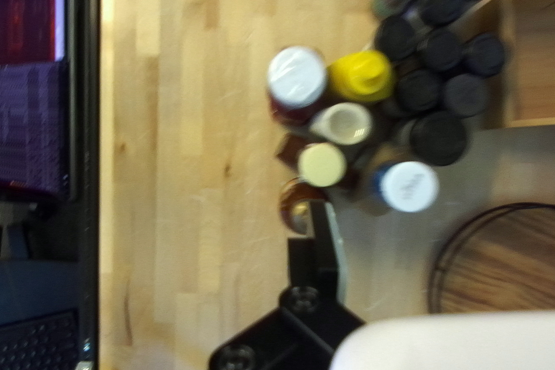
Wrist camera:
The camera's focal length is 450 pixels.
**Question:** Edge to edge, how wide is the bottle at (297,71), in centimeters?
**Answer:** approx. 5.4 cm

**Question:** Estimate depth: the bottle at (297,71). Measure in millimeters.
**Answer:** approx. 408 mm

